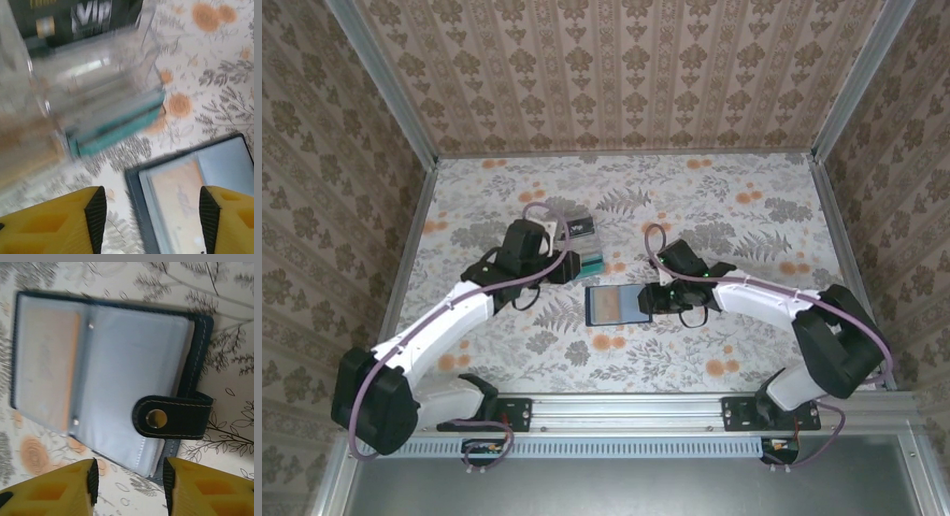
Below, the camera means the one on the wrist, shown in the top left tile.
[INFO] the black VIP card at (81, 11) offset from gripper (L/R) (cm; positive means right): -4.6
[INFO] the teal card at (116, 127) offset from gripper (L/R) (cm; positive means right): -3.0
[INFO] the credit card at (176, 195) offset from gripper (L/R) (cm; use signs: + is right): 2.7
